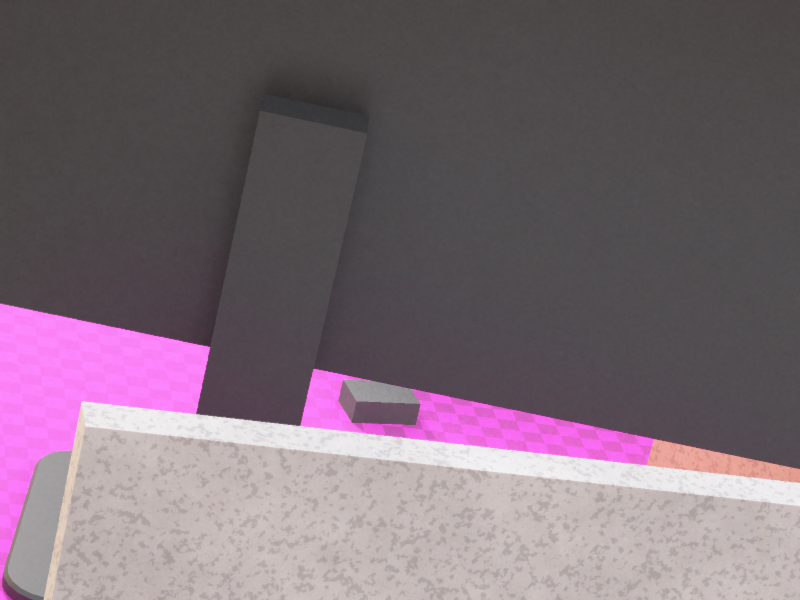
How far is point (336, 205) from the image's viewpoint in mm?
1446

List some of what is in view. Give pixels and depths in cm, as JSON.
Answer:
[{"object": "block", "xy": [378, 403], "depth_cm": 176.3}]

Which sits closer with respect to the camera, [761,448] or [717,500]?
[717,500]

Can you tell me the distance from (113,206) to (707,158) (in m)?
0.308

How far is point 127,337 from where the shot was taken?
5.917ft

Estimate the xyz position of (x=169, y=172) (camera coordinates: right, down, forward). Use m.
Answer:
(-0.119, -0.066, 1.469)

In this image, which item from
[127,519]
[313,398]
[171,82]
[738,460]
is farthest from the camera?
[313,398]

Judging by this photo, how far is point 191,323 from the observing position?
59.23 inches

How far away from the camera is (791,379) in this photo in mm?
1510

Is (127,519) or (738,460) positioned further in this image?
(738,460)

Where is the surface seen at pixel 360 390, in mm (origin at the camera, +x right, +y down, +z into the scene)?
(-25, 56, 1772)

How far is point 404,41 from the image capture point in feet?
4.716

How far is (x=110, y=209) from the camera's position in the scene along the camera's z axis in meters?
1.479

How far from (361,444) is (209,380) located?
1.247ft

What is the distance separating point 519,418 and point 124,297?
1.305 ft

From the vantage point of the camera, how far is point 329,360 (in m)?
1.511

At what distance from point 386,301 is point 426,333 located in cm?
2.8

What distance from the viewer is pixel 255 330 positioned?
1.476 m
